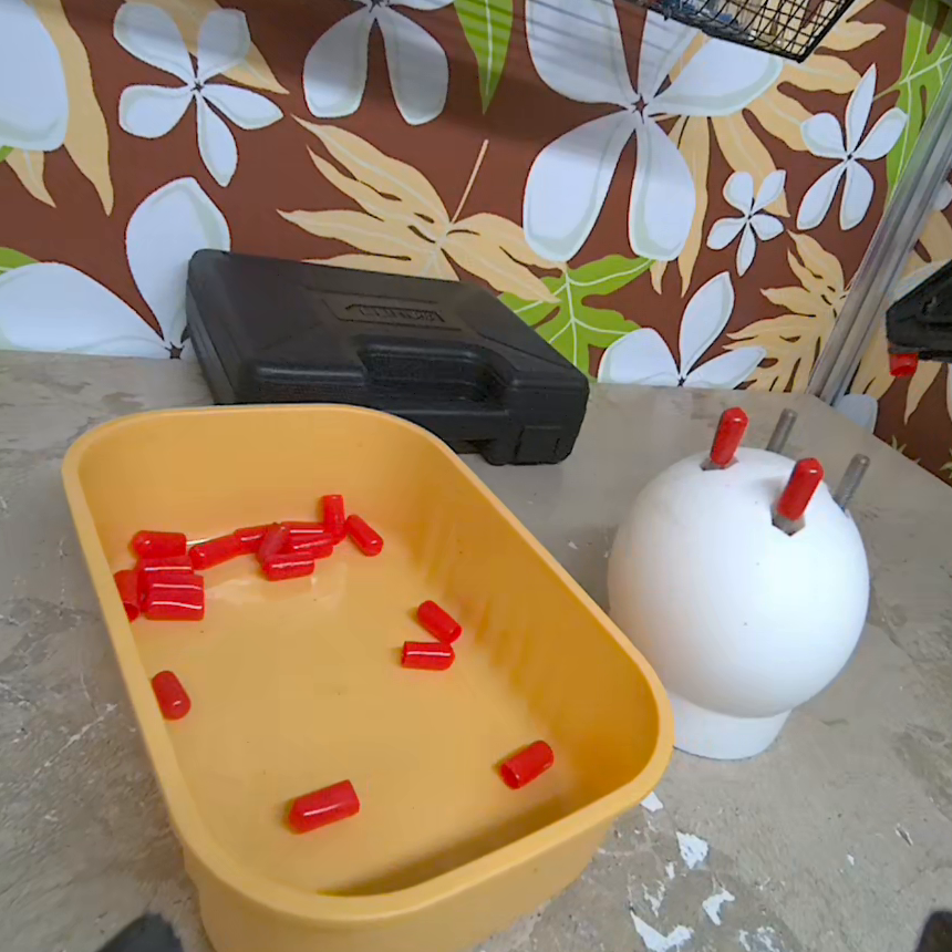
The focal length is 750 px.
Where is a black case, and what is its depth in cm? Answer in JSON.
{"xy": [417, 348], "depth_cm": 47.5}
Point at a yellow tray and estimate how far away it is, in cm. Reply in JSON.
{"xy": [351, 906], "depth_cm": 17.5}
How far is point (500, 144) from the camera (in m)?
0.585
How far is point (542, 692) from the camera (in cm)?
31.4
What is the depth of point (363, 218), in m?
0.564
